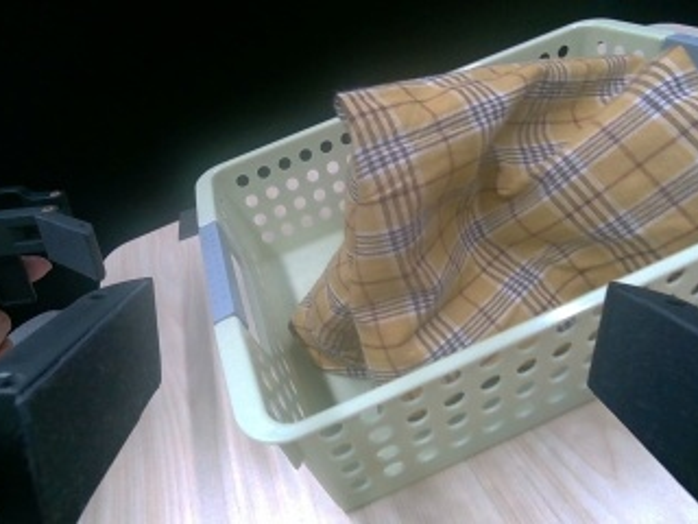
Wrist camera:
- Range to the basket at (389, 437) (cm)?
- approx. 17.7 cm
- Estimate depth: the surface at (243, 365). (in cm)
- approx. 17.3 cm
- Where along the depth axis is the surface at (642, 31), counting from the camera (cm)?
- approx. 30.3 cm
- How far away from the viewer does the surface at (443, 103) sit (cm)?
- approx. 17.5 cm
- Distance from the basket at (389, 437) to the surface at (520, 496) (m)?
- approx. 0.067 m
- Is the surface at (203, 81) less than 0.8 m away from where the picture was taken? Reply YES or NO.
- YES
